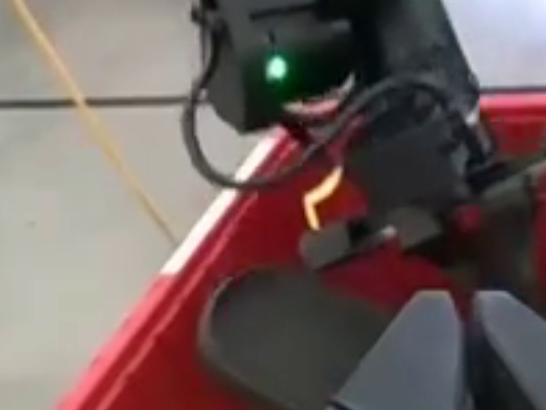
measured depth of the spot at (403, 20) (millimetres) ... 449
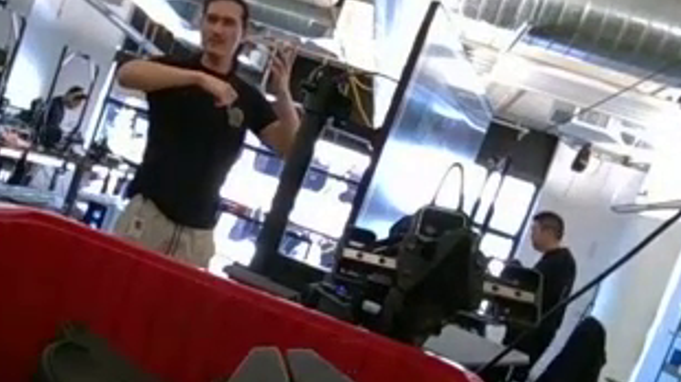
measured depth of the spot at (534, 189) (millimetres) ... 5908
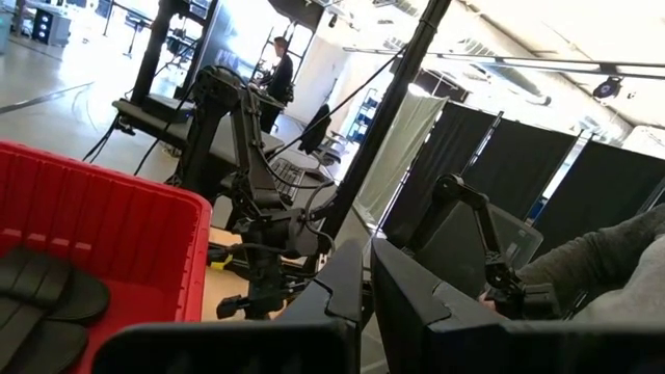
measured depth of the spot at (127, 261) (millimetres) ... 591
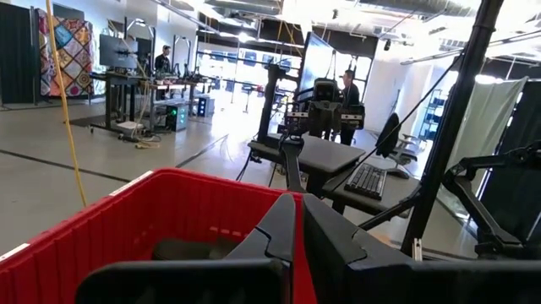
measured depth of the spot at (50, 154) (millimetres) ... 3064
